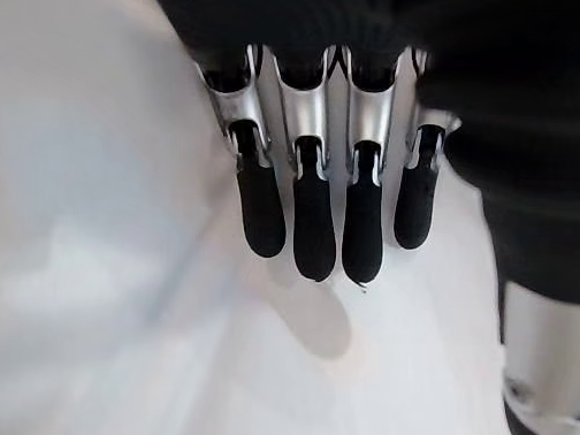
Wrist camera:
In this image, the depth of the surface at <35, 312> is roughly 0.144m.
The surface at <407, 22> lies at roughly 0.056m from the camera.
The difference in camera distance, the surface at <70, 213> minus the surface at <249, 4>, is 0.081m.
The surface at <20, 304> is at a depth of 0.144m.
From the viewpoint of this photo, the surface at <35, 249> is 0.145m away.
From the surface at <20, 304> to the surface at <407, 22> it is 0.162m.
